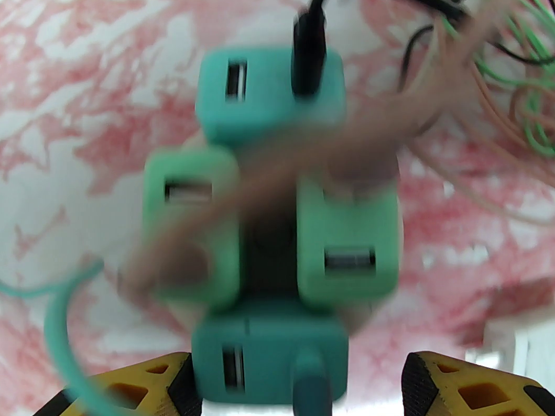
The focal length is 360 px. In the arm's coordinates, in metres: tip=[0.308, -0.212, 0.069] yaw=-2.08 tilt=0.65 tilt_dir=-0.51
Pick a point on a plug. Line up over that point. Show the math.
Plug: at (246, 98)
Going straight down, the gripper lands at: (281, 359)
Offset right in the picture ≈ -0.009 m
Offset up in the picture ≈ 0.069 m
Picture right, in the arm's axes = (cos(yaw), sin(yaw)) = (cos(-2.08), sin(-2.08)) = (-0.487, -0.873)
Picture up, in the arm's axes = (-sin(yaw), cos(yaw)) = (0.873, -0.487)
Move = offset right × picture right + offset up × picture up = -0.009 × (-0.487, -0.873) + 0.069 × (0.873, -0.487) = (0.065, -0.026) m
Goal = tip + move = (0.308, -0.212) + (0.065, -0.026) = (0.373, -0.238) m
Length of the move = √(0.065² + (-0.026)²) = 0.070 m
Lined up before moving (within 0.02 m)? 0.070 ≥ 0.02, so no
